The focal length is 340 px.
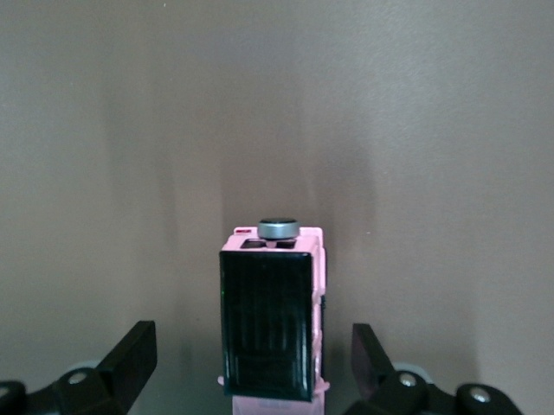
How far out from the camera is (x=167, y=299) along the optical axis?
0.674 ft

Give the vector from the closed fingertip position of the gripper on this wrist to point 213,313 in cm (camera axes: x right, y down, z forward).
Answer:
(-2.9, 0.3, 3.8)

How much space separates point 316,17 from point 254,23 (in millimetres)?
35

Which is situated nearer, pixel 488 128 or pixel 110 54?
pixel 488 128

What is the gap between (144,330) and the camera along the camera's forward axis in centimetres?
13.7

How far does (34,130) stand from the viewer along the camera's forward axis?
209 millimetres

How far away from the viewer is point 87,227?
20.9 cm

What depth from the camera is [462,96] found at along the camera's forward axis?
0.175m

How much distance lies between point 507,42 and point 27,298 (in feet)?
1.056

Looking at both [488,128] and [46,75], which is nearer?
[488,128]

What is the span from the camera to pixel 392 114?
18.0 centimetres

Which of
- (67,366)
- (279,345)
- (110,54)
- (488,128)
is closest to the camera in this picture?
(279,345)

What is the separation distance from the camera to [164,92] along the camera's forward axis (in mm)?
196

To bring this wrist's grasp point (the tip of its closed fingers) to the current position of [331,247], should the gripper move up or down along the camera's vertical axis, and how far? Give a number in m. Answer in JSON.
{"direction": "up", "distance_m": 0.038}

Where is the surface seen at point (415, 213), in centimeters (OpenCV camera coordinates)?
(7.5, 0.2, 18.2)

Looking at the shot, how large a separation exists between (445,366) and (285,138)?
15.6cm

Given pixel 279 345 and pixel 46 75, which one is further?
pixel 46 75

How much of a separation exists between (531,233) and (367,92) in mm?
114

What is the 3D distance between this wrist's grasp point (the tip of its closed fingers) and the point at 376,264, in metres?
0.075

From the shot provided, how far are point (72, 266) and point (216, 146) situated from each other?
122mm

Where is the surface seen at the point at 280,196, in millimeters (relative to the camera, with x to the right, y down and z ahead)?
(0, -7, 192)

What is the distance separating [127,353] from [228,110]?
0.133 m

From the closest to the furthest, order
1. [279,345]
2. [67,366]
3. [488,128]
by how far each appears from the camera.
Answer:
[279,345] → [488,128] → [67,366]

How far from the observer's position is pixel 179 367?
20.7 cm

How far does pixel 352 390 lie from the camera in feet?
0.634

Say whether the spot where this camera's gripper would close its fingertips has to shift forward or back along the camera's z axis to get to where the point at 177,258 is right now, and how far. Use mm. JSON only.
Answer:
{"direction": "forward", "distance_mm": 39}

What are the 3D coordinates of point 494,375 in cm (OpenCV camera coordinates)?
(11.9, 9.2, 18.2)
